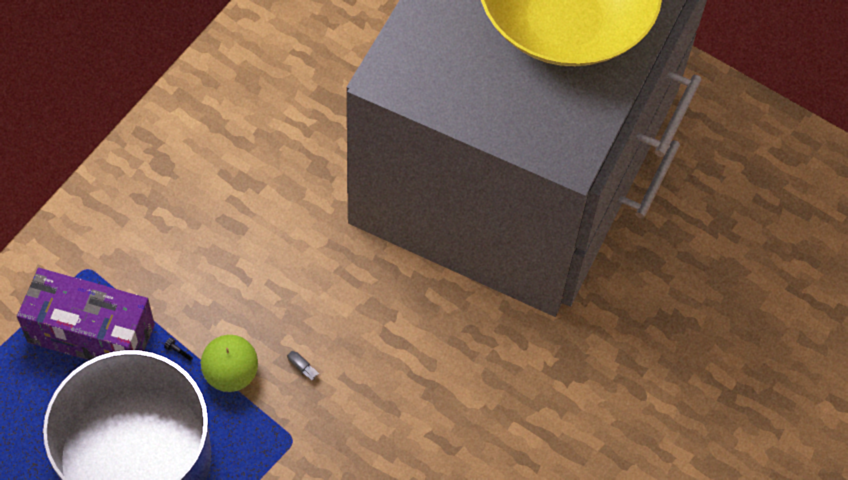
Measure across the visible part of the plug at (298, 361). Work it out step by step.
Physical span ≈ 4.1 cm
Edge pixels: (289, 353), (315, 378)
Span in the image = √((315 − 289)² + (378 − 353)²) = 36 px
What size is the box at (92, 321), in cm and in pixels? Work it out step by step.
Physical span ≈ 14.5 cm
Edge pixels: (22, 302), (149, 337)
Span in the image = √((149 − 22)² + (337 − 302)²) = 132 px
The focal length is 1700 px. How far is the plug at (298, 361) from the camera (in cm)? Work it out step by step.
Distance = focal length × physical span ÷ span in the image = 1700 × 4.1 ÷ 36 = 193.6 cm
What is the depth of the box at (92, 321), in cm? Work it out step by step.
Distance = focal length × physical span ÷ span in the image = 1700 × 14.5 ÷ 132 = 186.7 cm
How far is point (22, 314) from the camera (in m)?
1.857
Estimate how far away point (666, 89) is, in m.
1.926
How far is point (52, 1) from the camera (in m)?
3.228
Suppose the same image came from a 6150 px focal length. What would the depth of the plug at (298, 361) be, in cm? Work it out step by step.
Distance = focal length × physical span ÷ span in the image = 6150 × 4.1 ÷ 36 = 700.4 cm
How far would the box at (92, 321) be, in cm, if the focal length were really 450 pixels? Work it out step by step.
Distance = focal length × physical span ÷ span in the image = 450 × 14.5 ÷ 132 = 49.4 cm
